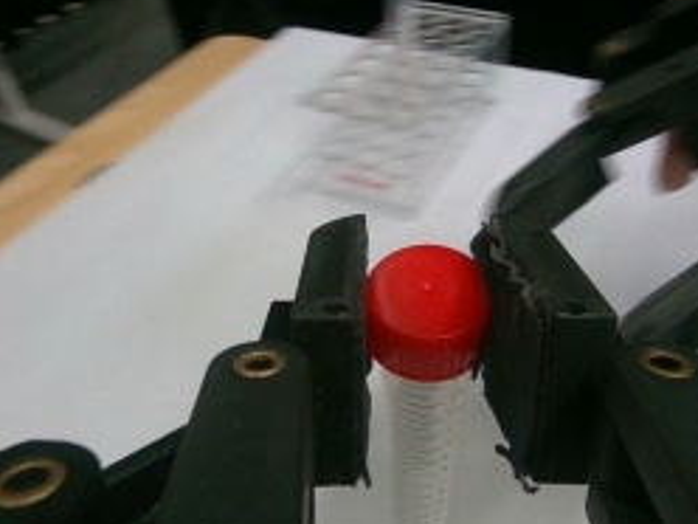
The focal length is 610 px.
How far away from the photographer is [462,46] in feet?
1.372

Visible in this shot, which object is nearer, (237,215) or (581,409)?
(581,409)

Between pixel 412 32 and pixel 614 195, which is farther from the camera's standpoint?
pixel 412 32

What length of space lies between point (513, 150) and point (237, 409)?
40.7cm

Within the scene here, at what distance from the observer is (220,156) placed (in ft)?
1.548

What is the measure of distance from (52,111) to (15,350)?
5.396 ft

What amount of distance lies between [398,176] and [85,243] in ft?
0.709

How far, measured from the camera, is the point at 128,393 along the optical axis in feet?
1.068

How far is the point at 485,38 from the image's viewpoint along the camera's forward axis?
0.420 m

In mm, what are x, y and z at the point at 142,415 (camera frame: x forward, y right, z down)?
(315, -105, 78)

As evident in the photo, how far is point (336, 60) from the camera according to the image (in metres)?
0.559

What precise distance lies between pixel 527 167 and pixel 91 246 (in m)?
0.320

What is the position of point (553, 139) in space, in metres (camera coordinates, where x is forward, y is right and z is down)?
(0.444, 0.151, -0.090)

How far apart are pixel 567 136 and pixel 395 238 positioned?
207mm

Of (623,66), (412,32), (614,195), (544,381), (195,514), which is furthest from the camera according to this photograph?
(412,32)

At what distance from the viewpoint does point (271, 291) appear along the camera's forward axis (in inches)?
14.43

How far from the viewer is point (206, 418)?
6.4cm

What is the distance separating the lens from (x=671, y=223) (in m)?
0.371

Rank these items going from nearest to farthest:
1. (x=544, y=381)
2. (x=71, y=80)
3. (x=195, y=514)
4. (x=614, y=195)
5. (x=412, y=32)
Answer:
(x=195, y=514) → (x=544, y=381) → (x=614, y=195) → (x=412, y=32) → (x=71, y=80)

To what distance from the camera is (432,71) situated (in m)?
0.405

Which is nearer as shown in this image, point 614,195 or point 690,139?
point 690,139

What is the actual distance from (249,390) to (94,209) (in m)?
0.412

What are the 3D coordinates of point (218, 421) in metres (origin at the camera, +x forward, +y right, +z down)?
(0.064, -0.013, 0.016)
